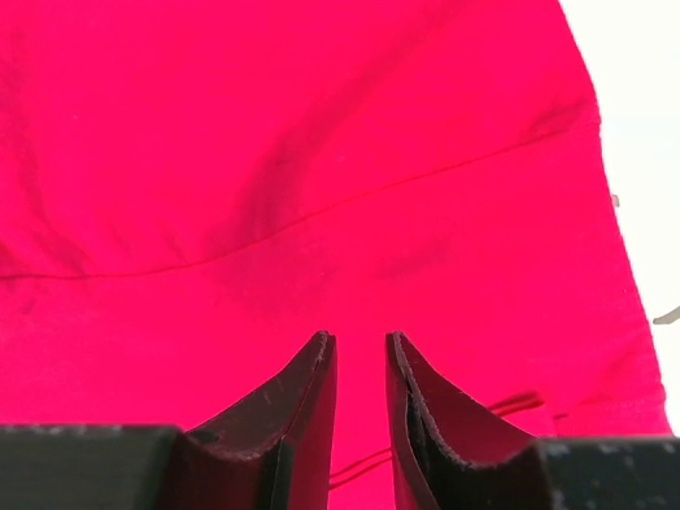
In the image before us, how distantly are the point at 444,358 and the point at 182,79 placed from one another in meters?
0.128

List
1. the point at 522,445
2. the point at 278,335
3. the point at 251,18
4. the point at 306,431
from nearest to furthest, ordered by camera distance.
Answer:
the point at 522,445
the point at 306,431
the point at 251,18
the point at 278,335

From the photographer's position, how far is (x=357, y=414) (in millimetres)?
194

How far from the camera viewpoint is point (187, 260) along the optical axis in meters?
0.171

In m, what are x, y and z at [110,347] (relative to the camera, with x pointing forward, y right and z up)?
(0.181, -0.080, -0.033)

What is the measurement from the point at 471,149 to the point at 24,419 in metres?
0.187

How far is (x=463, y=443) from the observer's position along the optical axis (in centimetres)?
6.9

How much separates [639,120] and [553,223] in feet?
0.135

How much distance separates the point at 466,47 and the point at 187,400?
154 mm

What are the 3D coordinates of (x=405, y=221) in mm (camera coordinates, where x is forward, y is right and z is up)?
(169, 22, 11)

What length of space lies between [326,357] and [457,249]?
0.228 ft

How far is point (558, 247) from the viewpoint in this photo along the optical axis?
17.3cm

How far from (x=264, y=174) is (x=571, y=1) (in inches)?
4.10

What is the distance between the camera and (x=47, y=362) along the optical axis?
182 mm

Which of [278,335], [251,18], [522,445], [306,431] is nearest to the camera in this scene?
[522,445]

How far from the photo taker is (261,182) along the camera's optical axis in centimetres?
16.4

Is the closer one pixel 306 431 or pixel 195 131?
pixel 306 431

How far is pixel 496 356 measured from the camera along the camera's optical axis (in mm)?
187

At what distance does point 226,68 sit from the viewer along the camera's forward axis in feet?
0.497

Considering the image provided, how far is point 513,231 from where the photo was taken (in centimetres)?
17.1

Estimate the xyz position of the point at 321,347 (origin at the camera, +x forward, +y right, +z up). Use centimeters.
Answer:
(12.7, -0.5, -2.3)

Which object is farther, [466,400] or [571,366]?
[571,366]
